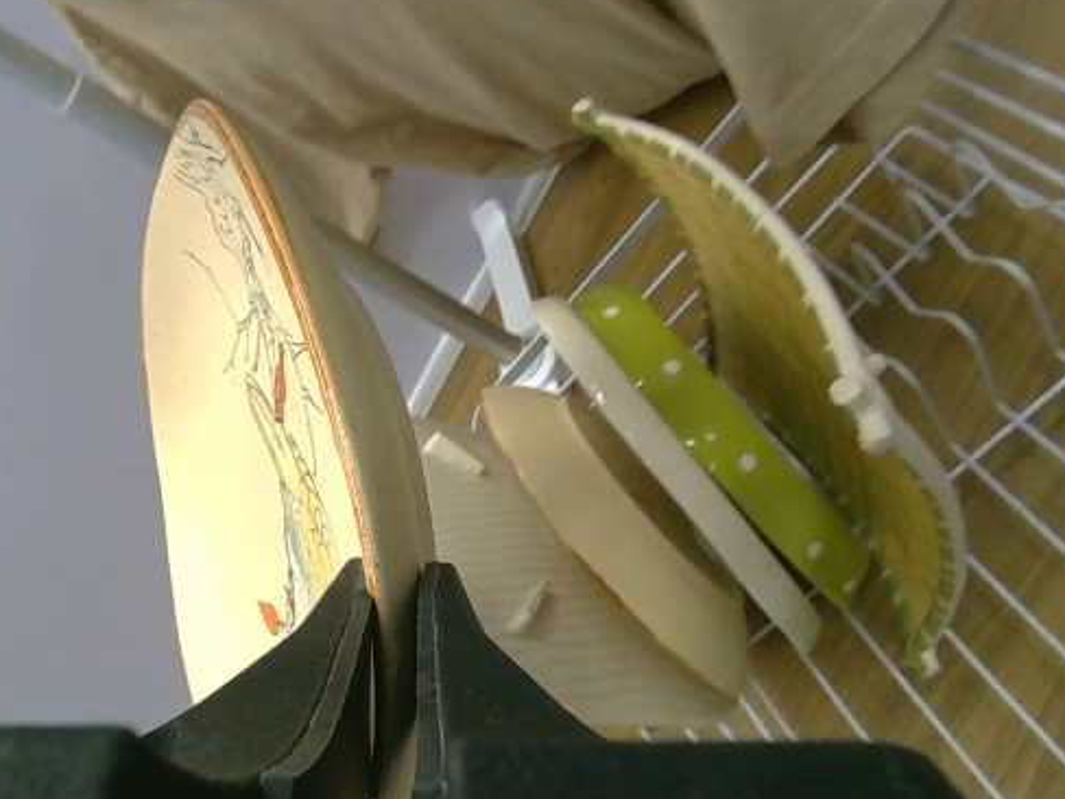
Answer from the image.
- After a top-bottom mirror of this image, would the part of the rack @ <972, 241> sit in the right or left half?
- Right.
- If this picture were projected onto a screen, which side would the rack @ <972, 241> be on for the audience in front: right or left?
- Right.
- Cutting the print down the middle and keeping only the right piece, would you still have most of the green plate @ <764, 481>?
- Yes.
